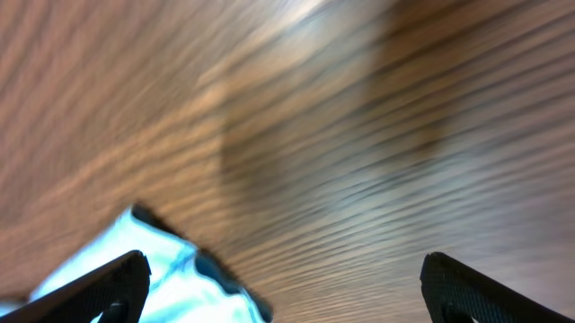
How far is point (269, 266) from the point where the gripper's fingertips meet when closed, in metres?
0.071

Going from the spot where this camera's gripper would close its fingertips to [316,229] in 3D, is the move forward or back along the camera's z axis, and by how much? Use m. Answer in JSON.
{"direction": "forward", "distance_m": 0.044}

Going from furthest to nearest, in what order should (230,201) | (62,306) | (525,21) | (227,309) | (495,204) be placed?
(227,309)
(230,201)
(495,204)
(525,21)
(62,306)

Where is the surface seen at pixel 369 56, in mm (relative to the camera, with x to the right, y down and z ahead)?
(28, -35, 96)

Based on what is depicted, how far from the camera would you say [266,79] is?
10.9 cm

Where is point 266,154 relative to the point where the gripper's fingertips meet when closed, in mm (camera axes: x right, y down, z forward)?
(-8, -37, 30)

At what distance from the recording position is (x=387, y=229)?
0.425 ft

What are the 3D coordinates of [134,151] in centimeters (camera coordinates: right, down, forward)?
(-7.4, -0.5, 14.2)

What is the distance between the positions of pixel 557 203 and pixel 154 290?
21.4 cm

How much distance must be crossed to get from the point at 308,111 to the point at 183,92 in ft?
0.171

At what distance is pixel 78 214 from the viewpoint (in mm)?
179

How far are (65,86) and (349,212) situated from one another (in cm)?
14.2

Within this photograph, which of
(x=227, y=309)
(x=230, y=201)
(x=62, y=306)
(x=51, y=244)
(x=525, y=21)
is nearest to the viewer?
(x=62, y=306)

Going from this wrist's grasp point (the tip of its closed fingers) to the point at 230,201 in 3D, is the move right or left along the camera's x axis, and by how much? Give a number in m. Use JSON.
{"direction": "left", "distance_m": 0.027}

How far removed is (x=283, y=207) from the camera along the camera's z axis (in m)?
0.137

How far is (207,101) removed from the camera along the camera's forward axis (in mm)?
119

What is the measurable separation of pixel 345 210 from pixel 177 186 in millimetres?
83

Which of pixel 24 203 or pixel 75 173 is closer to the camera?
pixel 75 173

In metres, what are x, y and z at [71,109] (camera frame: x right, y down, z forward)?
(-0.103, -0.024, 0.139)

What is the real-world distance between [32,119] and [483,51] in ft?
0.657

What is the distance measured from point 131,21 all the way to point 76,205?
123mm

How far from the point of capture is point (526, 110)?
3.67 inches

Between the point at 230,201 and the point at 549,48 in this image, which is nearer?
the point at 549,48

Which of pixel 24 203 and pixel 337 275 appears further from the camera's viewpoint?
pixel 24 203

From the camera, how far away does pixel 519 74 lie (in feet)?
0.291

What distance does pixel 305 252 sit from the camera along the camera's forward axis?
14.8cm

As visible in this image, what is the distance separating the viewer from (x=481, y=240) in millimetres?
121
